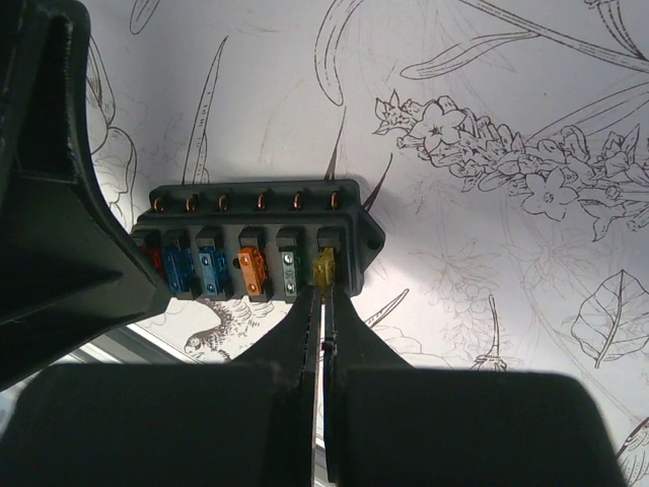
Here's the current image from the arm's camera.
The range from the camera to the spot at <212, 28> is 152 millimetres.
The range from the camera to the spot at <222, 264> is 159 millimetres.
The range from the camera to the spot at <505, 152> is 152 millimetres.
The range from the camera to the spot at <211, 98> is 163 millimetres.
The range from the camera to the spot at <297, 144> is 165 millimetres.
